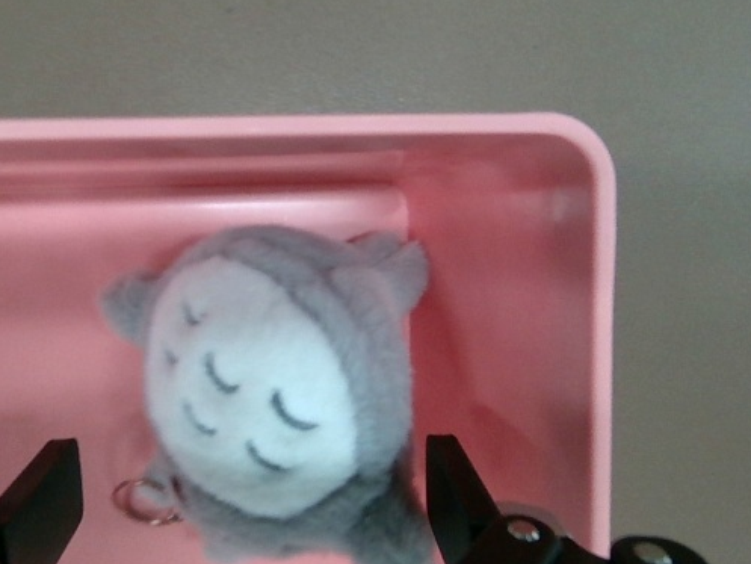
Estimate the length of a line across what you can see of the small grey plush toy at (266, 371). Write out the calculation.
Physical size ≈ 8.6 cm
Edge pixels: (264, 227), (269, 555)
Size in pixels = √((269 − 264)² + (555 − 227)²) = 328 px
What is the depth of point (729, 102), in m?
0.225
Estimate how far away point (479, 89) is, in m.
0.213
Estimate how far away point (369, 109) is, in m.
0.208
